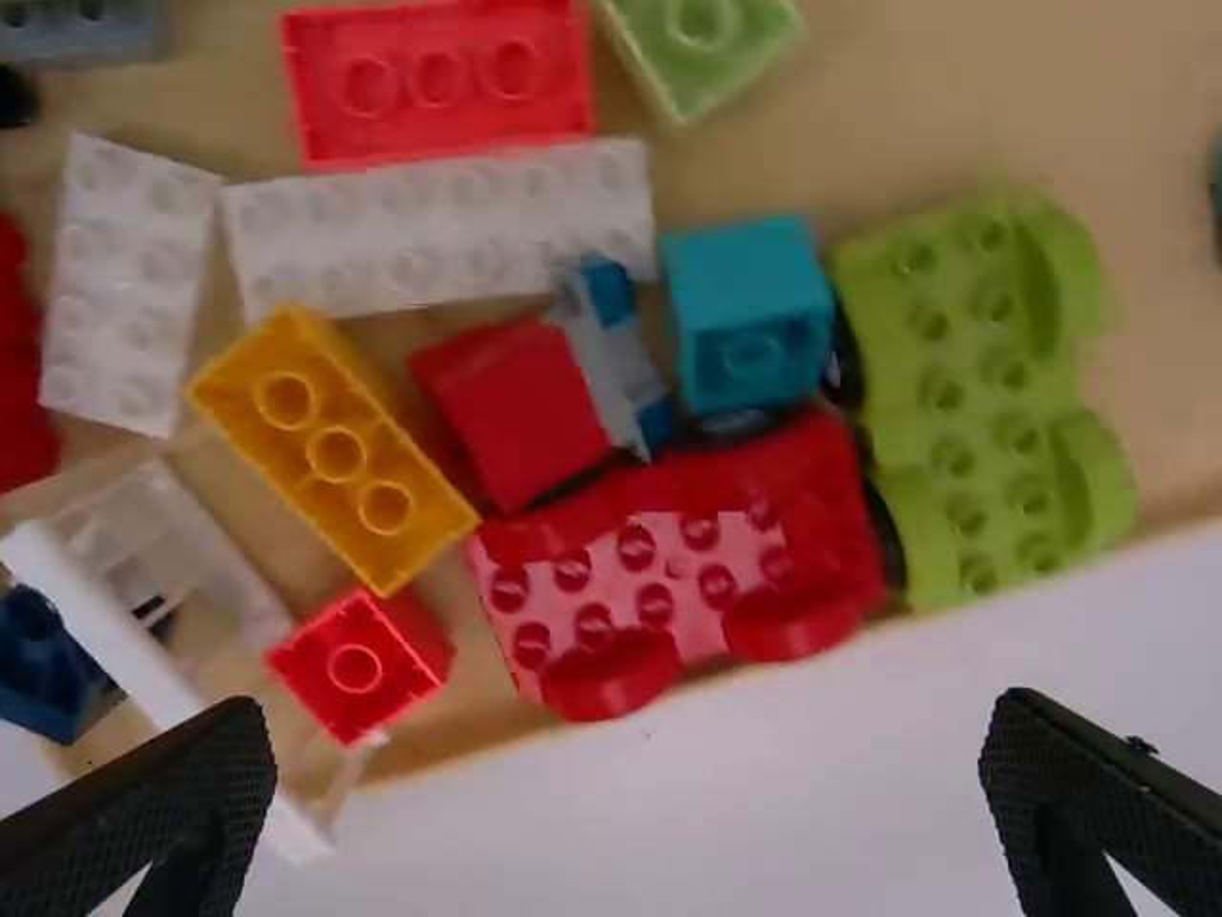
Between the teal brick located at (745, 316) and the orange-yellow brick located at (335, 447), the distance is 9.8 centimeters.
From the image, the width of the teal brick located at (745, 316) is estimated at 3.4 centimeters.
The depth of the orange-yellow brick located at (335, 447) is 17.2 centimeters.
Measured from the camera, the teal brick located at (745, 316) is 15.8 centimeters away.
